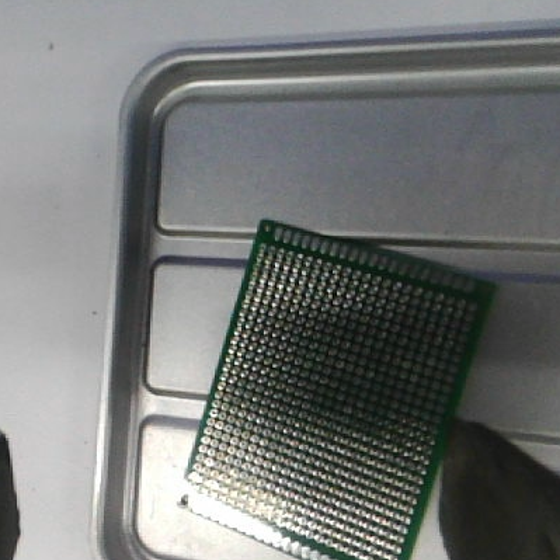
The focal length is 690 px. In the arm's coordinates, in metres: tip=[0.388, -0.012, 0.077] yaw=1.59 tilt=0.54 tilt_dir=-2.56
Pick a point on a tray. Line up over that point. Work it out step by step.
Tray: at (504, 159)
Where the gripper would land: (308, 436)
Gap right in the picture ≈ 0.050 m
Gap up in the picture ≈ 0.068 m
Picture right, in the arm's axes = (cos(yaw), sin(yaw)) = (cos(1.59), sin(1.59)) = (-0.019, 1.000)
Picture up, in the arm's axes = (-sin(yaw), cos(yaw)) = (-1.000, -0.019)
Move = gap right × picture right + gap up × picture up = 0.050 × (-0.019, 1.000) + 0.068 × (-1.000, -0.019) = (-0.069, 0.049) m
Target = tip + move = (0.388, -0.012) + (-0.069, 0.049) = (0.319, 0.037) m
Length of the move = √((-0.069)² + 0.049²) = 0.085 m
Lined up before moving (within 0.02 m)? 0.085 ≥ 0.02, so no
